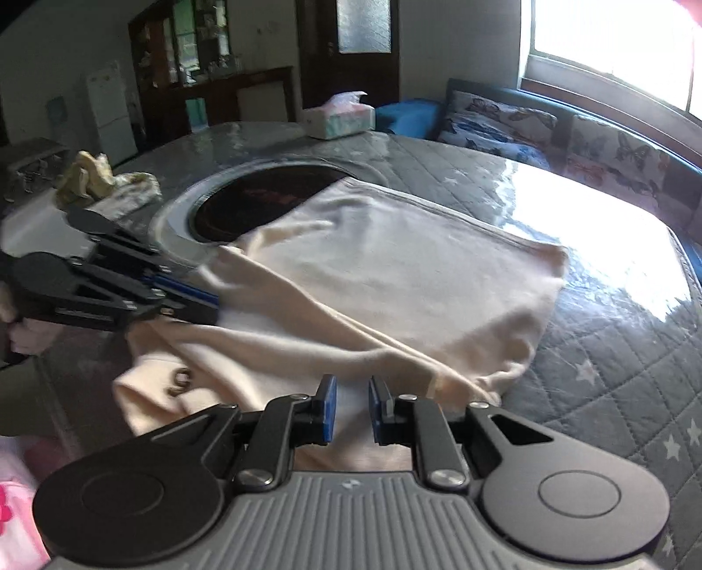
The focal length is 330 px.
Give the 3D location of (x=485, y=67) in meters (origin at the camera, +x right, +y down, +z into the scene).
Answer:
(0.803, -1.418, 1.457)

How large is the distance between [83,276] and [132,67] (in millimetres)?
5071

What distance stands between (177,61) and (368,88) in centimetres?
296.0

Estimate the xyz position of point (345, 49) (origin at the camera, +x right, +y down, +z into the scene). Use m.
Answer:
(-0.051, -2.090, 2.080)

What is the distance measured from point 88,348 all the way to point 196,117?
4629 millimetres

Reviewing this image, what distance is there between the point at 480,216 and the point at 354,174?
7.69 inches

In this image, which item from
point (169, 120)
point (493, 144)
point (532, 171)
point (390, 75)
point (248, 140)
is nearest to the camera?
point (532, 171)

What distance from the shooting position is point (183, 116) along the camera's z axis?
3.215 m

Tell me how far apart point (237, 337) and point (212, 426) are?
12.7 centimetres

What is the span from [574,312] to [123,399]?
1.127 feet

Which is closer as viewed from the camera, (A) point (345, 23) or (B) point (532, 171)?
(B) point (532, 171)

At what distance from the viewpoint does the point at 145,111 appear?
10.921 feet

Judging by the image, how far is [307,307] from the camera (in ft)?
0.726

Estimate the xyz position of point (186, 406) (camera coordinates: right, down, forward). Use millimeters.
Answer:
(-95, 59, 165)

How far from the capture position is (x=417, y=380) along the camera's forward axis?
16.9cm

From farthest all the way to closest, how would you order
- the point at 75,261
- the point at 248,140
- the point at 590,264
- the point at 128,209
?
the point at 248,140
the point at 128,209
the point at 590,264
the point at 75,261

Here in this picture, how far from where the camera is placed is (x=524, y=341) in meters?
0.195

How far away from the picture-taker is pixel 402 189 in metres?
0.404

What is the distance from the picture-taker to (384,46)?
2.001 meters

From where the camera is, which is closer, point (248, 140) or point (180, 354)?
point (180, 354)

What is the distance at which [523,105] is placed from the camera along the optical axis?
138.9 cm

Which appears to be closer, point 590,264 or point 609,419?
point 609,419

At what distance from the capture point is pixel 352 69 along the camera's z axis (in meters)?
2.083
